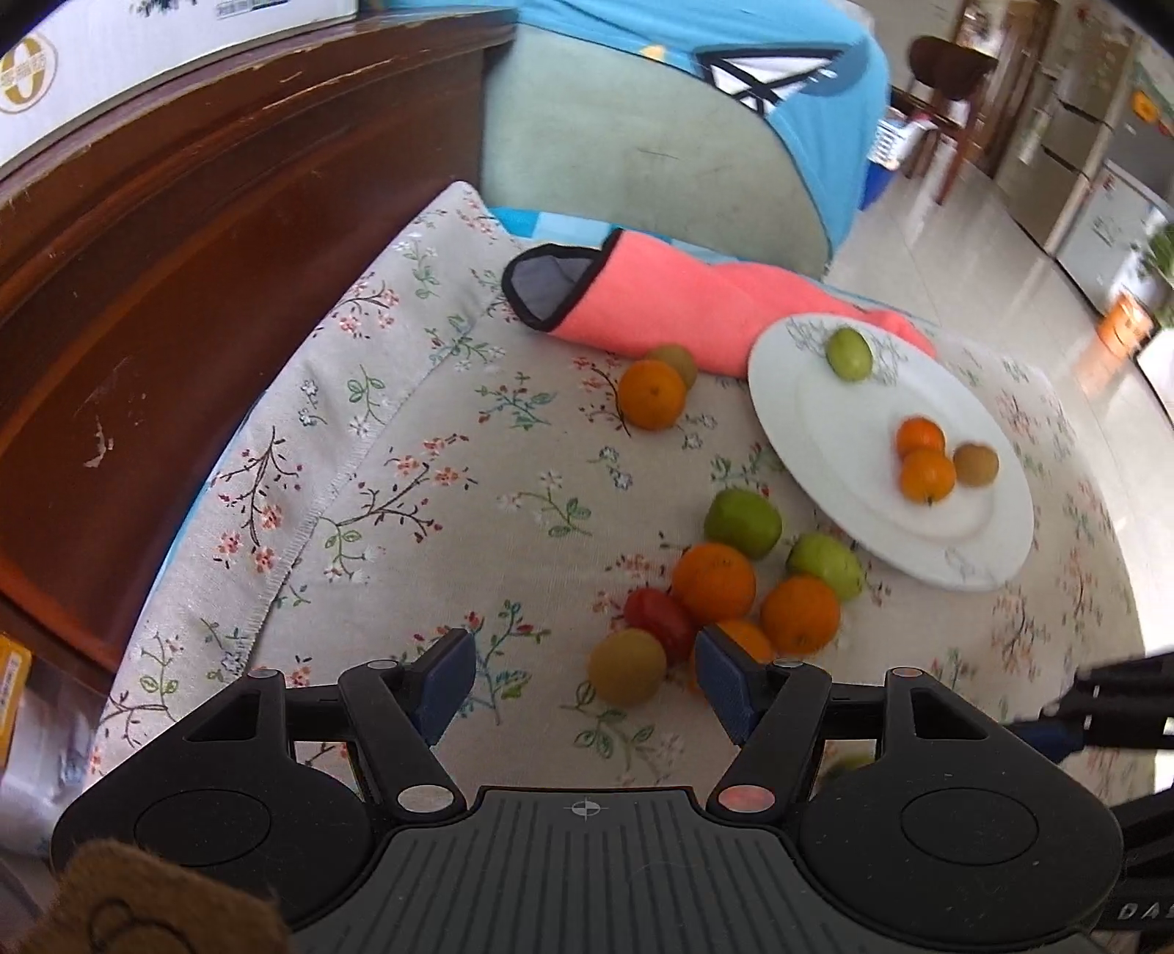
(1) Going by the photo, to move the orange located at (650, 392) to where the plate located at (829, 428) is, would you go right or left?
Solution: right
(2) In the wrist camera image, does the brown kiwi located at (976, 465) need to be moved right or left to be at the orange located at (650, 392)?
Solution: left
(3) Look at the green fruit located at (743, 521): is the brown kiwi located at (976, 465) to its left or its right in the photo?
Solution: right
